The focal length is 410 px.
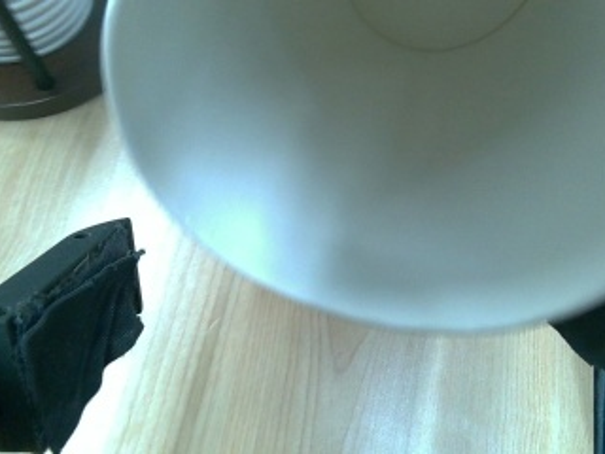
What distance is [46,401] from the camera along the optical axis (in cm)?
6.2

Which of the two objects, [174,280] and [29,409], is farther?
[174,280]

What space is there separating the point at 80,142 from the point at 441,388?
0.643 ft

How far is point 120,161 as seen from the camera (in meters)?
0.184

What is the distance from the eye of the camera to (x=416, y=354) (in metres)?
0.186

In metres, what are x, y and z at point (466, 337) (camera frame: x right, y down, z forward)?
(0.077, 0.052, 0.193)

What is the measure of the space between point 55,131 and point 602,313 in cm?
20.5

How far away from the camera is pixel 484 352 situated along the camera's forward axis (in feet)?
0.631

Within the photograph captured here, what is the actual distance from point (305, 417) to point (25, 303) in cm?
13.5

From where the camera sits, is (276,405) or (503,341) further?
(503,341)

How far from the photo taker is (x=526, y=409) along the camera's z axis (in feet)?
0.619

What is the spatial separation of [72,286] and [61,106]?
0.481 ft

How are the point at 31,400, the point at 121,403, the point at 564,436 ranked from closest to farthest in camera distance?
the point at 31,400
the point at 121,403
the point at 564,436

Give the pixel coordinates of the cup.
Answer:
(409,150)

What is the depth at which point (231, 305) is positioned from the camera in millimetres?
176

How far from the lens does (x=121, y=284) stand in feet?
0.266

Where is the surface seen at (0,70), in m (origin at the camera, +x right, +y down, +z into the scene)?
(-0.129, -0.067, 0.173)

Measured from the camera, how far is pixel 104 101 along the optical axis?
0.626 feet
